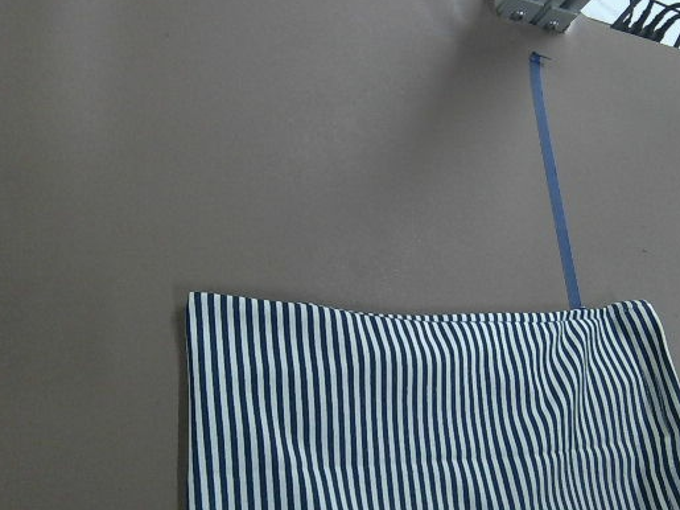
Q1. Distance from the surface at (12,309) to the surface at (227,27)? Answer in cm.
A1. 22 cm

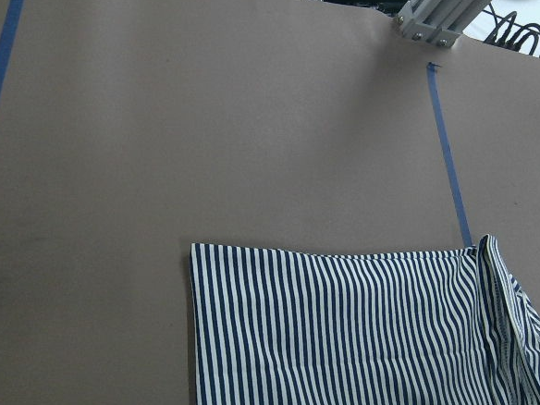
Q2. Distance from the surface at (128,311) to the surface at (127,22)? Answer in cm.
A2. 25 cm

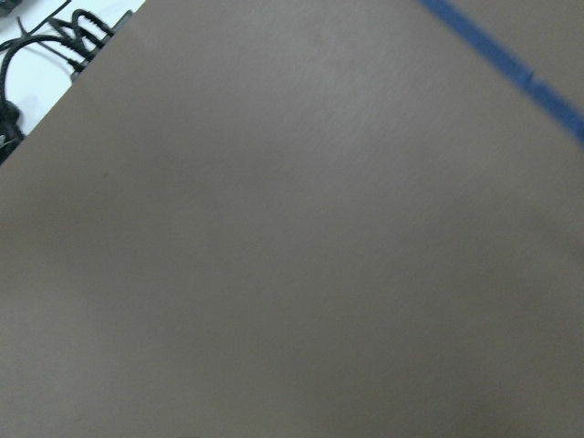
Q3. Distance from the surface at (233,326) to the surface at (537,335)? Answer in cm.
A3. 16 cm

